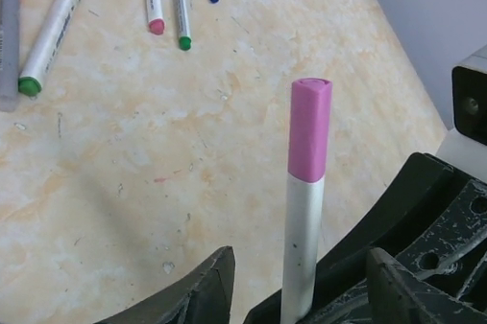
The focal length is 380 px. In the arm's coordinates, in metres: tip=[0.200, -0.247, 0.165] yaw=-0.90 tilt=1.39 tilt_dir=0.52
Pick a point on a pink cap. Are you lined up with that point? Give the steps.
Pink cap: at (310, 93)
Going straight down, the gripper lands at: (163, 314)
Offset right in the image: about -0.036 m (measured in the arm's xy plane; from this camera angle, the point appears right of the landing spot)
Offset up in the image: about 0.027 m
Image right, in the arm's axes = (cos(yaw), sin(yaw)) = (cos(-0.90), sin(-0.90)) = (0.622, -0.783)
Image up, in the arm's axes = (-sin(yaw), cos(yaw)) = (0.783, 0.622)
Move = offset right * image right + offset up * image up = -0.036 * (0.622, -0.783) + 0.027 * (0.783, 0.622) = (-0.001, 0.045) m
Goal = tip + move = (0.200, -0.247) + (-0.001, 0.045) = (0.199, -0.202) m
Distance to move = sqrt((-0.001)^2 + 0.045^2) = 0.045 m
Lined up (within 0.02 m)? 0.045 >= 0.02, so no
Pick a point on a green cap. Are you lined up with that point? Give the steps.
Green cap: at (29, 86)
Going straight down, the gripper lands at: (163, 314)
Offset right in the image: about -0.116 m
Offset up in the image: about 0.124 m
Image right, in the arm's axes = (cos(yaw), sin(yaw)) = (cos(-0.90), sin(-0.90)) = (0.622, -0.783)
Image up, in the arm's axes = (-sin(yaw), cos(yaw)) = (0.783, 0.622)
Move = offset right * image right + offset up * image up = -0.116 * (0.622, -0.783) + 0.124 * (0.783, 0.622) = (0.025, 0.168) m
Goal = tip + move = (0.200, -0.247) + (0.025, 0.168) = (0.225, -0.079) m
Distance to move = sqrt(0.025^2 + 0.168^2) = 0.170 m
Lined up (within 0.02 m)? 0.170 >= 0.02, so no
